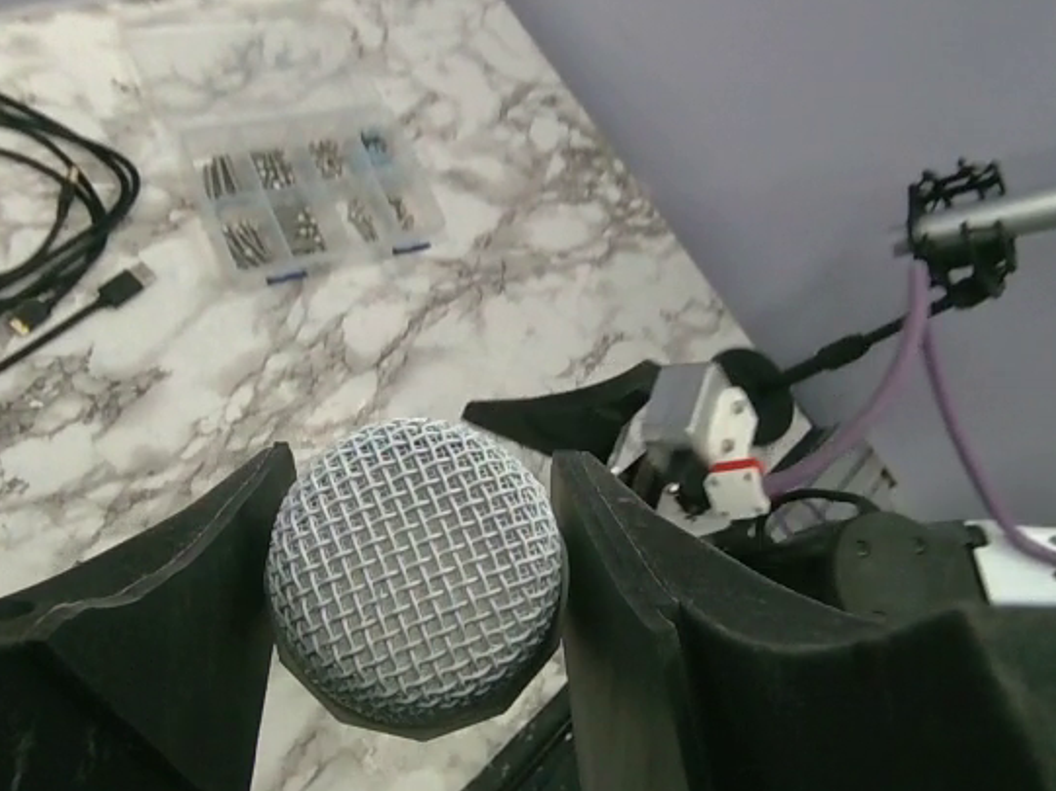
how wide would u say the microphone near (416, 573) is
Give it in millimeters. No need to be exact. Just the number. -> 45
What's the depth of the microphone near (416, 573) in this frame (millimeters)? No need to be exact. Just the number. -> 113
